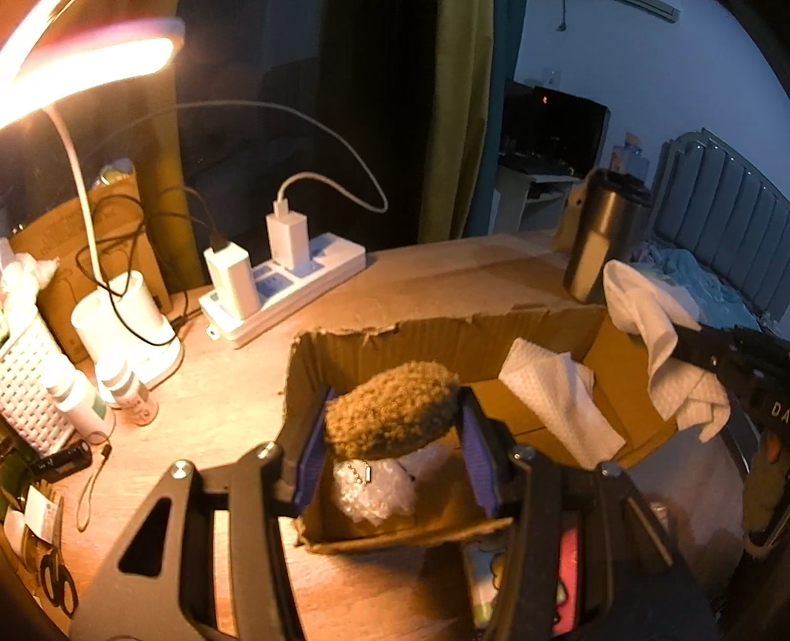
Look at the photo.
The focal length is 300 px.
1. What's the minimum gripper opening that fits around the brown scrubber @ (x=407, y=406)?
[A] 0.030 m [B] 0.065 m
A
2. Estimate, in the real 3D scene, the distance from the brown scrubber @ (x=407, y=406) to the white cloth @ (x=549, y=383).
[A] 0.093 m [B] 0.244 m [C] 0.151 m
C
3. How do the white cloth @ (x=549, y=383) and the brown scrubber @ (x=407, y=406) compare, which is closer to the camera?
[A] the brown scrubber [B] the white cloth
A
